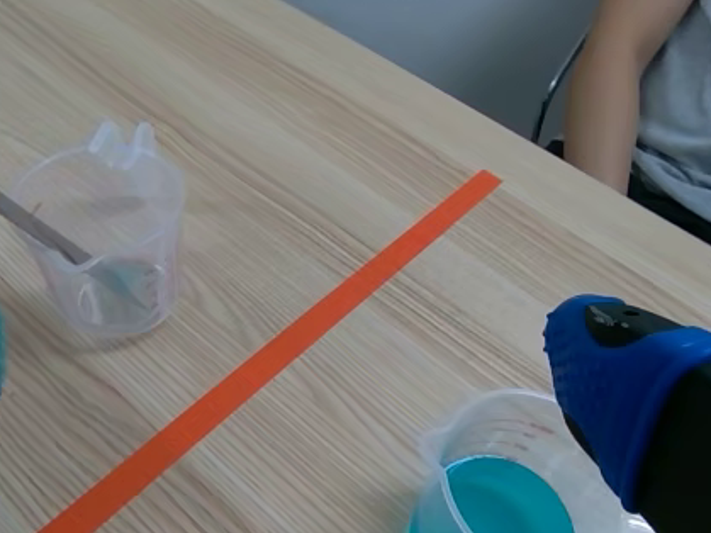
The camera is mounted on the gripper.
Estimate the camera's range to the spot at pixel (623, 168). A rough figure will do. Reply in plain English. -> Maybe 74 cm.
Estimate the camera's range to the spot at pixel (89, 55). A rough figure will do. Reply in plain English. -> Maybe 58 cm.
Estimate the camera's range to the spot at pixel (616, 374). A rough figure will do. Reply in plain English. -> Maybe 10 cm.
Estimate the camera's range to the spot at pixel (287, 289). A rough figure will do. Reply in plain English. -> Maybe 44 cm.
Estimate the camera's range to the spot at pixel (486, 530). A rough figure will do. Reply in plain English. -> Maybe 33 cm.
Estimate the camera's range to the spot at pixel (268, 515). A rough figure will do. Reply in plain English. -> Maybe 34 cm.
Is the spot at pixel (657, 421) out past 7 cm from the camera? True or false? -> true
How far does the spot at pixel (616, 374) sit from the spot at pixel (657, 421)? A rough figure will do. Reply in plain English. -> roughly 1 cm
